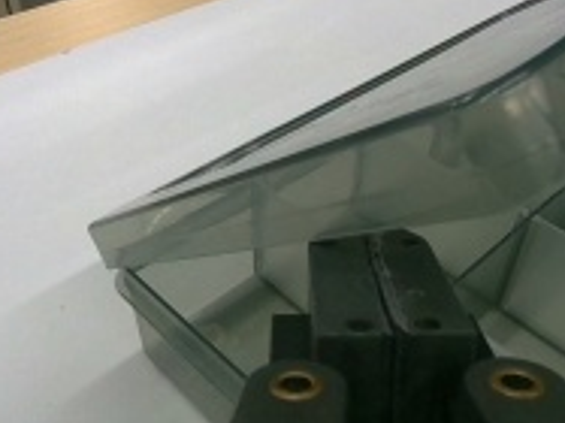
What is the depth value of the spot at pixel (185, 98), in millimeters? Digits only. 302
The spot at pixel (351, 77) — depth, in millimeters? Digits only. 323
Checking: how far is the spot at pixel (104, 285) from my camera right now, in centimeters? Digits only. 21.7
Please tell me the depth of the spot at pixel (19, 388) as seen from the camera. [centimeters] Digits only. 18.7
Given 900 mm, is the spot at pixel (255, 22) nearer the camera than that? yes
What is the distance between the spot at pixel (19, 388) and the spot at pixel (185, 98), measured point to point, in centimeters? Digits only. 15.7
